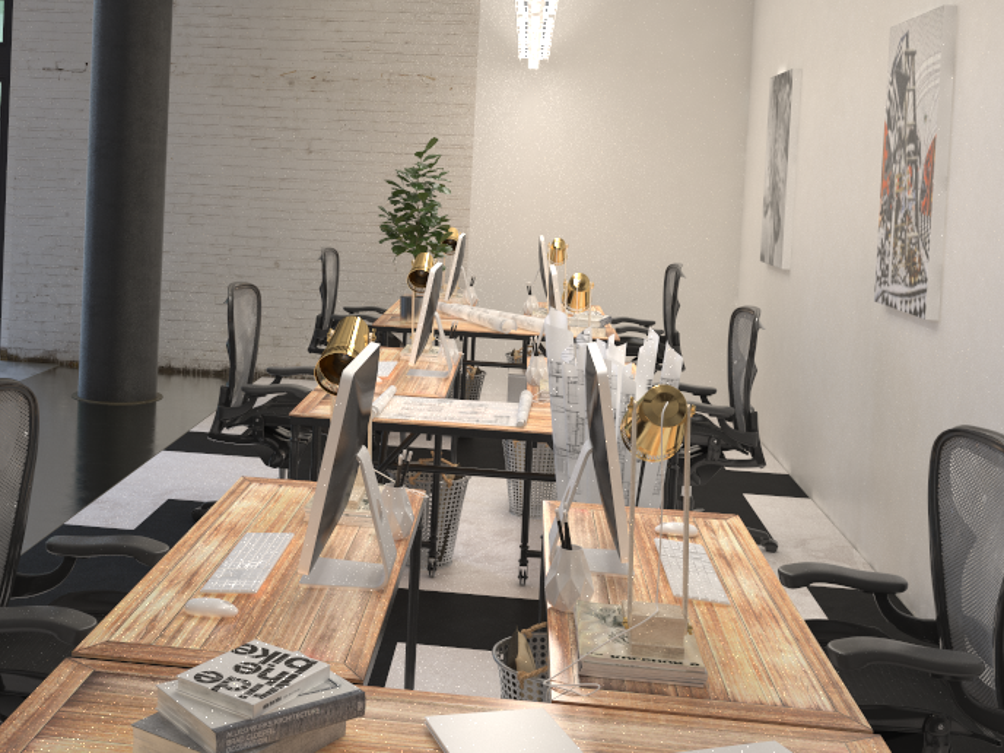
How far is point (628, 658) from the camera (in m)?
2.42
